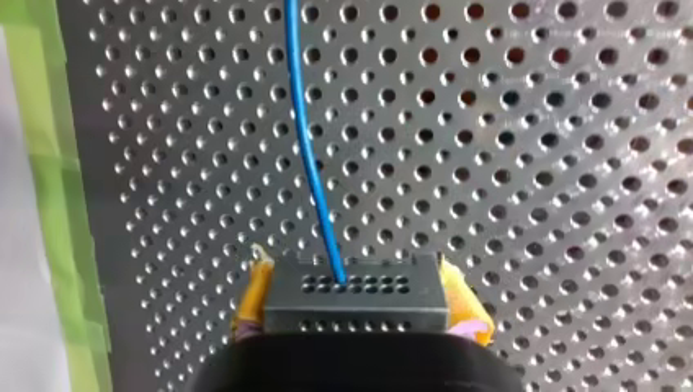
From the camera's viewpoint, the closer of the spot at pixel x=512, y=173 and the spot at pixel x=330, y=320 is the spot at pixel x=330, y=320.
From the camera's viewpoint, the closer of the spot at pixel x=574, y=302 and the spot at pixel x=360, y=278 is the spot at pixel x=360, y=278.
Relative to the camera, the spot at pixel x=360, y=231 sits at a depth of 28.7 cm.
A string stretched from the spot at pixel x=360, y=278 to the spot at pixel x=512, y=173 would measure 16.7 cm.
